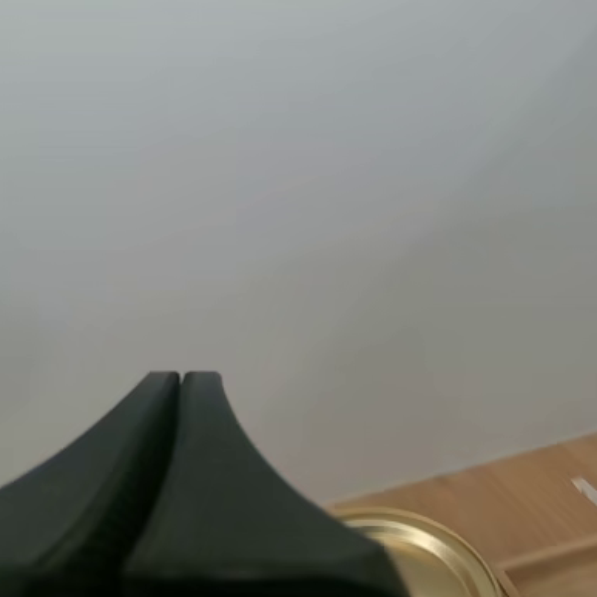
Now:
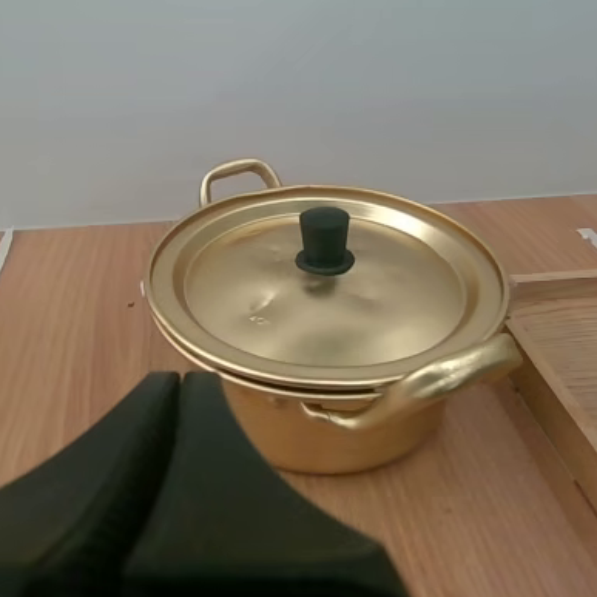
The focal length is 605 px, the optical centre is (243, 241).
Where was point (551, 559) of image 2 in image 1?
out of view
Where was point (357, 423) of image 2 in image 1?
out of view
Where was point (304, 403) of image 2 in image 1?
out of view
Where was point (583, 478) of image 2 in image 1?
out of view
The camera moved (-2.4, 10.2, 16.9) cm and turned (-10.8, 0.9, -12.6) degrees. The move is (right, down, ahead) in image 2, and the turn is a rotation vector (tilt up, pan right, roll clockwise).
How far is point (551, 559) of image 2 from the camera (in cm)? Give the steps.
Same point in image 1: out of view, so can't triangulate
Depth by eye ≈ 23.5 cm
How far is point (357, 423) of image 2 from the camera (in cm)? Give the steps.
Same point in image 1: out of view, so can't triangulate
Depth by eye ≈ 22.5 cm
